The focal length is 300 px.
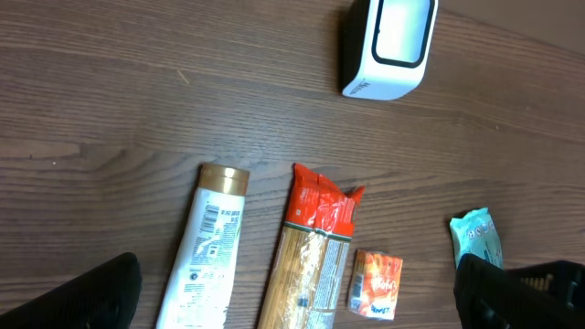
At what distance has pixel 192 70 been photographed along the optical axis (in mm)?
324

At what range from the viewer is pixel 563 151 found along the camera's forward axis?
539mm

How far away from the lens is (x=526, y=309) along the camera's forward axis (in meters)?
0.063

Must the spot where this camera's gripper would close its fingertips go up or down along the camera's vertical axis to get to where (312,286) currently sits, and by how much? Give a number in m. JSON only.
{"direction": "down", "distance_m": 0.096}

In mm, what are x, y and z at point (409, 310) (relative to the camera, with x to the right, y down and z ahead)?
(160, 199, 405)

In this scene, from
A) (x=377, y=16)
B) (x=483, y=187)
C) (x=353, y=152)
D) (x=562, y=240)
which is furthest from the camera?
(x=562, y=240)

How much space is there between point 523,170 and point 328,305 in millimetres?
418

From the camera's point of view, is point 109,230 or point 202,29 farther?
point 202,29

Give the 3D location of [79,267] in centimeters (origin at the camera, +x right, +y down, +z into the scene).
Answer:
(-20.4, 9.6, 27.9)

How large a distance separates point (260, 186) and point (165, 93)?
0.469 ft

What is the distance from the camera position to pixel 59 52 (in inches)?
11.16

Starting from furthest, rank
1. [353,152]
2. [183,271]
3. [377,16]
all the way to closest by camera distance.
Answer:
[353,152] → [377,16] → [183,271]

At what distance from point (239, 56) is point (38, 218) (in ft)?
0.843

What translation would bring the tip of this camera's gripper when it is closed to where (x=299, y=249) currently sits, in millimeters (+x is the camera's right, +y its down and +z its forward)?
(7, 56, 225)

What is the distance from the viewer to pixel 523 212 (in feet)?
1.621

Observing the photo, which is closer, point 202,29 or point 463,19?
point 202,29

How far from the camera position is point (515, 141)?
1.629 ft

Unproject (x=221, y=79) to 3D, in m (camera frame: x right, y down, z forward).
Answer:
(-0.082, -0.097, 0.335)

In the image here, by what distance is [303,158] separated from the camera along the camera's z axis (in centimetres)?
36.3

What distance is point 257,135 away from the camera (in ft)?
1.132

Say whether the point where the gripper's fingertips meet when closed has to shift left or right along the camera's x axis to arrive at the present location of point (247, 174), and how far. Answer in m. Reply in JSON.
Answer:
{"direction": "left", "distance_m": 0.049}

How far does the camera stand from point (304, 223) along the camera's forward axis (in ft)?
1.064

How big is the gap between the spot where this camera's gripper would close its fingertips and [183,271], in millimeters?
223

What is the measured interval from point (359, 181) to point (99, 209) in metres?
0.295

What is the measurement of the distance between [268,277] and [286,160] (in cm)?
13.7

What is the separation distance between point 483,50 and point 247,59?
1.293ft

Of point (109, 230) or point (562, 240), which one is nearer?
point (109, 230)
